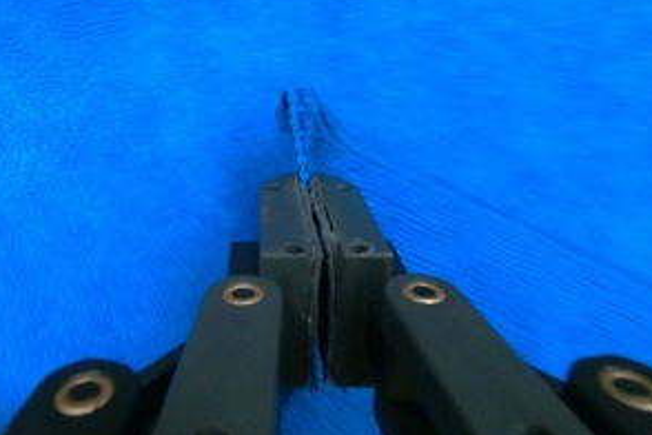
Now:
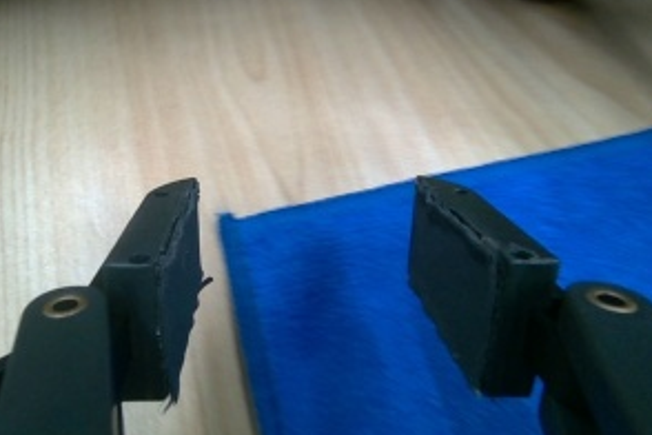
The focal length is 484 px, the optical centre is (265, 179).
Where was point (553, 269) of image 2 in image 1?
on the gripper
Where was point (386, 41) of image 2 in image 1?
out of view
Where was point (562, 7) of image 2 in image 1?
out of view
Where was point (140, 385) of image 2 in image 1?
on the gripper
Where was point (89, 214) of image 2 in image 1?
out of view
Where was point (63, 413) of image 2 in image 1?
on the gripper
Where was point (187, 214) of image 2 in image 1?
on the gripper
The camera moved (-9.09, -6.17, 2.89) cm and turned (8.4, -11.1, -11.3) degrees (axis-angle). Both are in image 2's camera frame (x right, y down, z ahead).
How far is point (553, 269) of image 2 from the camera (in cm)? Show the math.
Match in image 1: it moves with the camera, so can't triangulate
Depth ≈ 6.6 cm
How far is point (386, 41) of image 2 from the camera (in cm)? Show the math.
Match in image 1: out of view, so can't triangulate
Depth ≈ 17.8 cm
